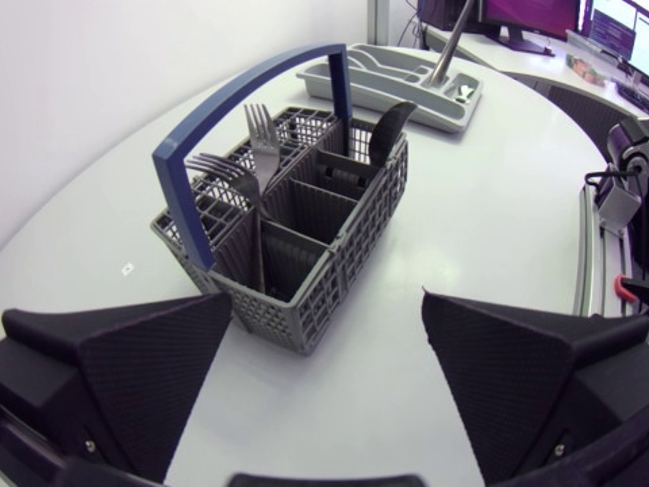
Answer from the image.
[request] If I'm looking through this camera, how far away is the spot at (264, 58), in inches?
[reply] ~32.3 inches.
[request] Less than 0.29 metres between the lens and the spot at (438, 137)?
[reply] No.
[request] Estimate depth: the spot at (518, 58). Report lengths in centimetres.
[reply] ~86.6 centimetres.
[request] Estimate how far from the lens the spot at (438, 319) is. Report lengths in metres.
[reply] ~0.095 metres.
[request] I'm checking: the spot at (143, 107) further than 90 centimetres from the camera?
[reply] No.
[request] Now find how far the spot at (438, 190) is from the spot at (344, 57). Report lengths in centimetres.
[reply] ~23.6 centimetres.
